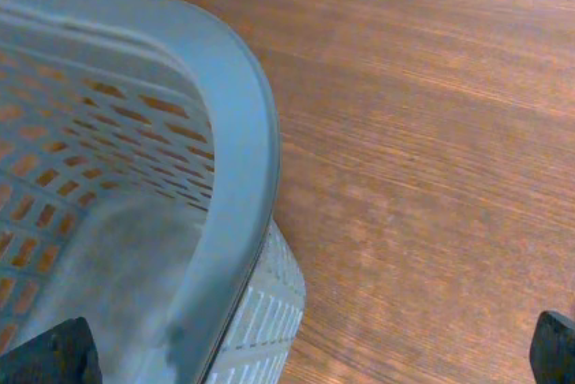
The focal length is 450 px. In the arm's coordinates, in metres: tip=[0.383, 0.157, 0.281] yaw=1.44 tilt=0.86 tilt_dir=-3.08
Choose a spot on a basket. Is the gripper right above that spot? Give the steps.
Basket: pixel (220, 99)
Where the gripper would land: (391, 355)
Offset right in the image ≈ -0.027 m
Offset up in the image ≈ 0.063 m
Image right, in the arm's axes = (cos(yaw), sin(yaw)) = (cos(1.44), sin(1.44)) = (0.130, 0.991)
Image up, in the arm's axes = (-sin(yaw), cos(yaw)) = (-0.991, 0.130)
Move = offset right * image right + offset up * image up = -0.027 * (0.130, 0.991) + 0.063 * (-0.991, 0.130) = (-0.066, -0.019) m
Target = tip + move = (0.383, 0.157) + (-0.066, -0.019) = (0.317, 0.138) m
Length of the move = sqrt((-0.066)^2 + (-0.019)^2) = 0.069 m
Lined up (within 0.02 m)? 0.069 >= 0.02, so no
